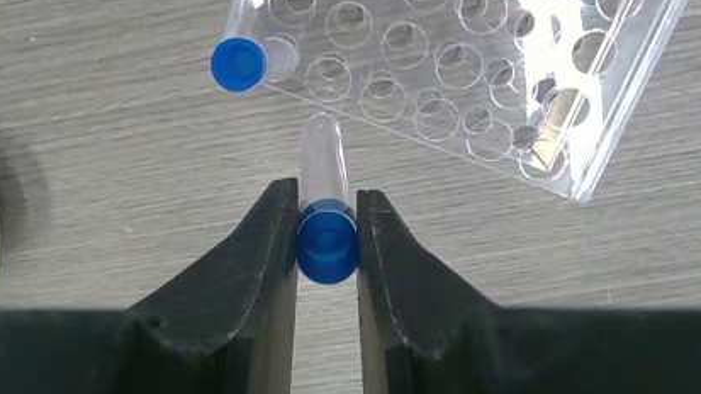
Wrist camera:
Prompt: To grasp the blue cap located at 240,61, what opening width is needed in inches? Just the number.
Response: 0.5

Prompt: Work out how far the blue cap located at 240,61 is from the camera's viewpoint. I need it in inches. Just the number.
Response: 6.2

